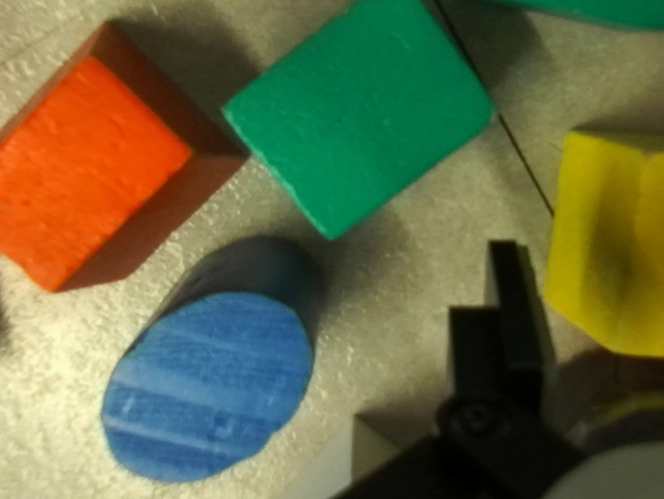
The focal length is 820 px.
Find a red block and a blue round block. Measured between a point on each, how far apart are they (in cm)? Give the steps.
Red block: at (109, 159), depth ≈ 15.2 cm
Blue round block: at (211, 375), depth ≈ 15.2 cm
Gap in the image plane ≈ 4.4 cm
Depth gap = 15.2 − 15.2 = 0.0 cm
Straight-line distance = √(gap in the image plane² + depth gap²) = √(4.4² + 0.0²) = 4.4 cm
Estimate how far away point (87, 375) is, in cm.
19.4
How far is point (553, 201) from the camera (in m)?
0.188
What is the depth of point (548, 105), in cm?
18.3
